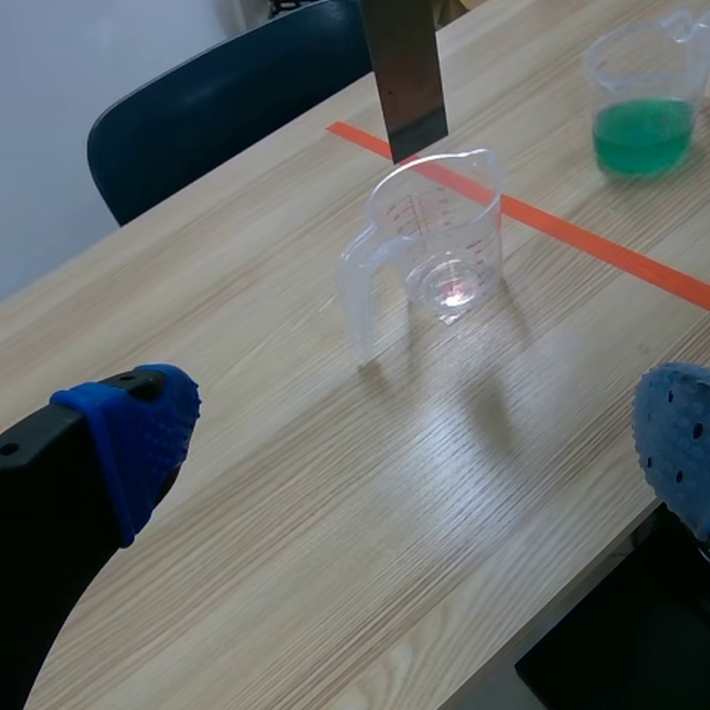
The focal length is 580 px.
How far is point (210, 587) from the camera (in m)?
0.344
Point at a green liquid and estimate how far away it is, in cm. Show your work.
Location: (642, 133)
Opposite edges: (641, 99), (647, 174)
Apparent size = √((647 − 641)² + (174 − 99)²) = 75 px
Physical size ≈ 6.1 cm
Depth = focal length × physical size ÷ apparent size = 580 × 6.1 ÷ 75 = 47.2 cm
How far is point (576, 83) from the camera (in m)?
0.591
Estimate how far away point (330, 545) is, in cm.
34.2
